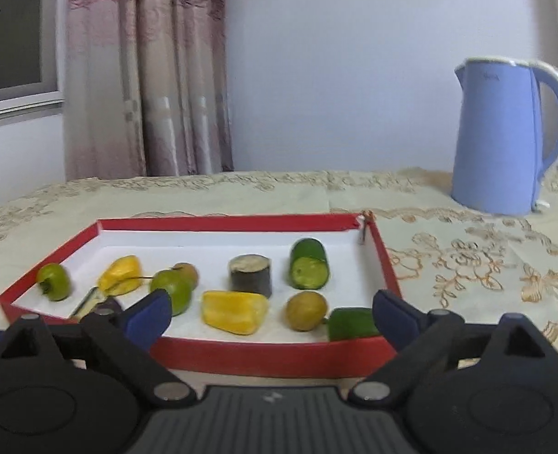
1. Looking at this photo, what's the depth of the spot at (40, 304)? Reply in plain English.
Relative to the camera, the spot at (40, 304) sits at a depth of 26.3 cm.
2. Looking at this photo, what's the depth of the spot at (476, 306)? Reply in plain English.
Relative to the camera, the spot at (476, 306) sits at a depth of 24.6 cm.
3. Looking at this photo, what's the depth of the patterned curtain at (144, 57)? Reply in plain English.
Relative to the camera, the patterned curtain at (144, 57) sits at a depth of 87.7 cm.
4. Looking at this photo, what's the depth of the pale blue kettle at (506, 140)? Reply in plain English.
Relative to the camera, the pale blue kettle at (506, 140) sits at a depth of 40.2 cm.
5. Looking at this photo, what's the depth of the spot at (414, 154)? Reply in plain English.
Relative to the camera, the spot at (414, 154) sits at a depth of 108.0 cm.
